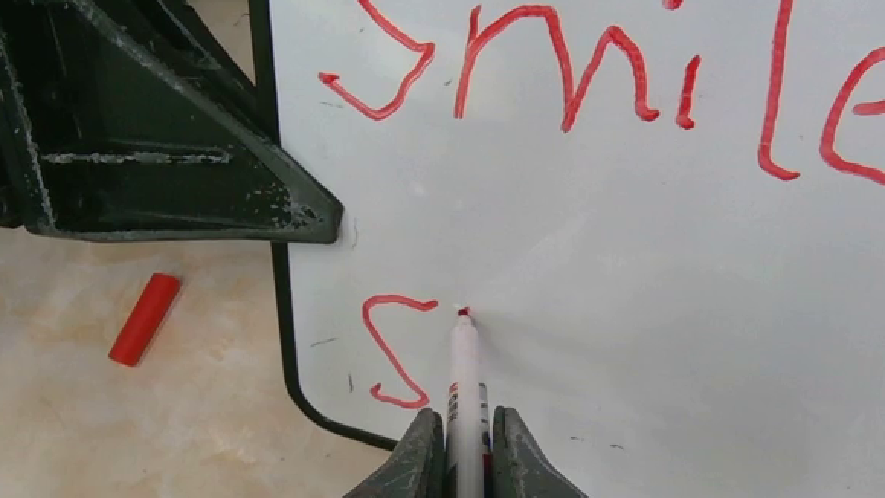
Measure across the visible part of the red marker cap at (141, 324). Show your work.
Actual span ≈ 4.2 cm
Opposite edges: (120, 362), (170, 275)
Span in the image = √((170 - 120)² + (362 - 275)²) = 100 px
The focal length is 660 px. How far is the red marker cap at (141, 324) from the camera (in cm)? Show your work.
Distance from the camera = focal length · actual span / span in the image = 660 · 4.2 / 100 = 27.7 cm
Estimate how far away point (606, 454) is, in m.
0.215
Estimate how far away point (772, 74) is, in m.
0.145
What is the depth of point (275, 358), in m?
0.280
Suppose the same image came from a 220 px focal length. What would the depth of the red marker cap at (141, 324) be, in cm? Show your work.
Distance from the camera = focal length · actual span / span in the image = 220 · 4.2 / 100 = 9.2 cm
